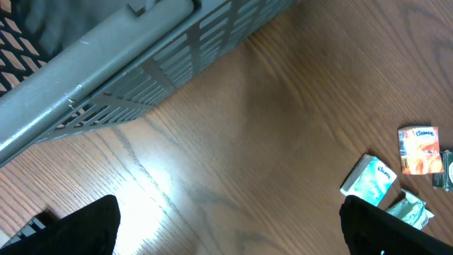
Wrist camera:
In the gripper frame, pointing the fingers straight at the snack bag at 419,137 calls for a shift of 29.8cm right and 9.7cm down.
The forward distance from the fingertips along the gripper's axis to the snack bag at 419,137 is 24.2cm.
